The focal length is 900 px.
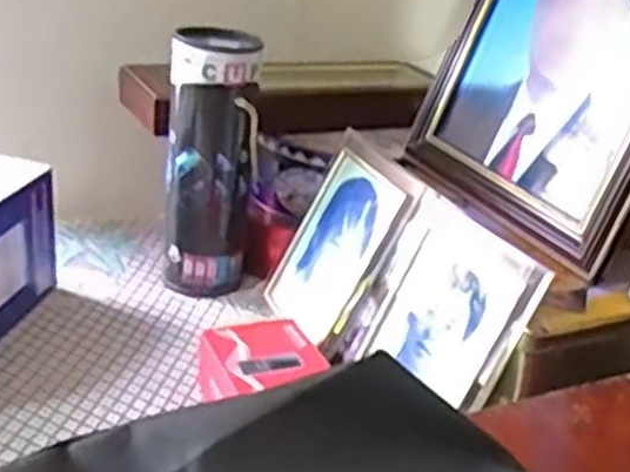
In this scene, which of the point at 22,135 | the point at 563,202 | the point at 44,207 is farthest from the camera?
the point at 22,135

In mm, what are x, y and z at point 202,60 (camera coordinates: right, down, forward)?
(-112, -178, 924)

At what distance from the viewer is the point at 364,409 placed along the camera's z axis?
46.7 cm

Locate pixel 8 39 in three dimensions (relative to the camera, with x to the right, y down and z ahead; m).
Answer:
(-0.416, -0.268, 1.268)

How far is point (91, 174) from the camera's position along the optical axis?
1451 mm

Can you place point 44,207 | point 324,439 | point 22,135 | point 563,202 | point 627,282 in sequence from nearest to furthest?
point 324,439 < point 627,282 < point 563,202 < point 44,207 < point 22,135

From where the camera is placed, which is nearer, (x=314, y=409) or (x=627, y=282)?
(x=314, y=409)

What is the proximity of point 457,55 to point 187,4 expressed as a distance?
2.152 ft

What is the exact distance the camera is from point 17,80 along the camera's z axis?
1.305m

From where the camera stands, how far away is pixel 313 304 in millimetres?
914

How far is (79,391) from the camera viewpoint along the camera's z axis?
845mm

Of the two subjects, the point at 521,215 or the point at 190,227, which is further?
the point at 190,227

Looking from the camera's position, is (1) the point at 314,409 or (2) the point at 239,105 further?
(2) the point at 239,105

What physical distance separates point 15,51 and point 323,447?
99.5 cm

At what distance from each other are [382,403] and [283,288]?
1.674ft

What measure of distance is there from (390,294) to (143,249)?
0.407 meters

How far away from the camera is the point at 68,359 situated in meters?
0.890

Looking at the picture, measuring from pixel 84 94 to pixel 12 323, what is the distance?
573 millimetres

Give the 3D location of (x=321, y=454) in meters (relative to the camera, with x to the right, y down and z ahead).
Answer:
(0.004, 0.113, 0.461)

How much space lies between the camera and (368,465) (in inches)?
18.11

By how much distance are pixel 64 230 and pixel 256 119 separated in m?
0.311

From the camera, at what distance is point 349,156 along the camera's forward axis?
93.5 cm

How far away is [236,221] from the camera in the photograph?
101.9 centimetres
